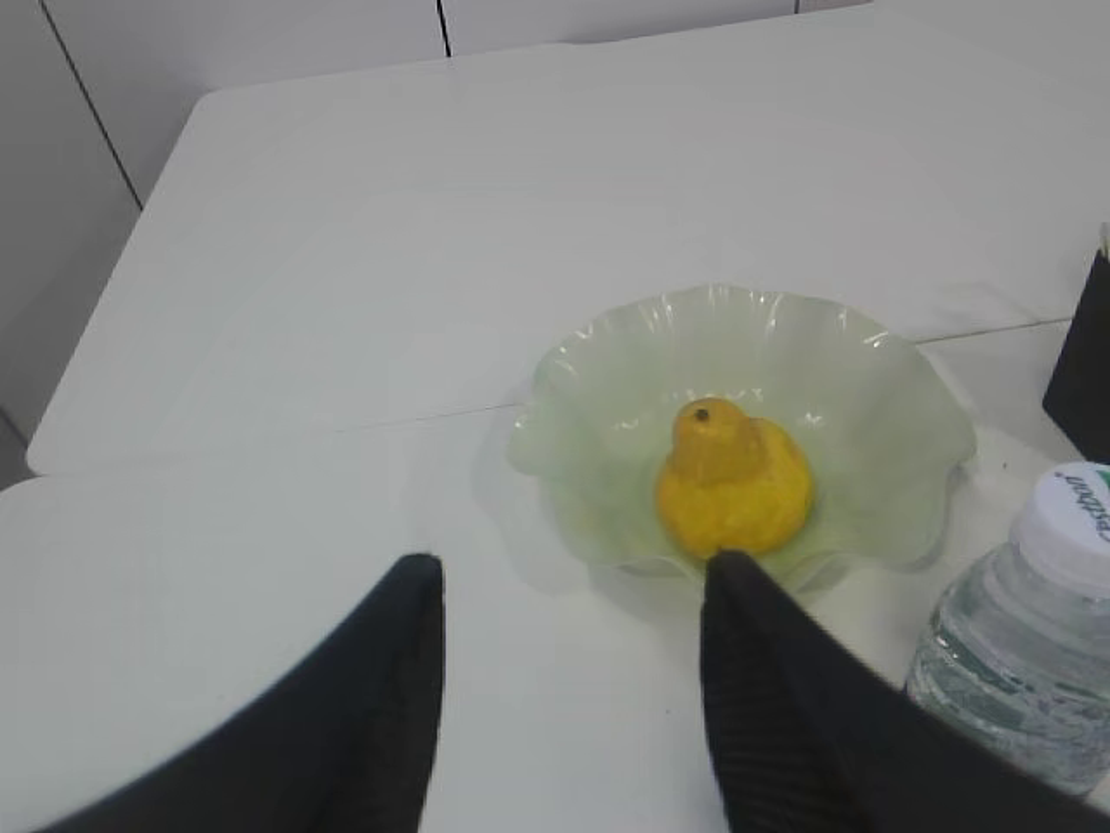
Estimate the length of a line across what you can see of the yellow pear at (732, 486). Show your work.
Real size ≈ 6.8 cm
Edge pixels: (665, 465), (809, 511)
Size in the image = √((809 − 665)² + (511 − 465)²) = 151 px
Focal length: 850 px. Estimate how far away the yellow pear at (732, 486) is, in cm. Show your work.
Depth = focal length × real size ÷ size in the image = 850 × 6.8 ÷ 151 = 38.3 cm
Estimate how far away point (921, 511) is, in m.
0.39
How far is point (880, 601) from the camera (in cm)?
39.7
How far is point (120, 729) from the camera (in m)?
0.39
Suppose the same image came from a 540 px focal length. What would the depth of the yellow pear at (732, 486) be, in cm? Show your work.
Depth = focal length × real size ÷ size in the image = 540 × 6.8 ÷ 151 = 24.3 cm
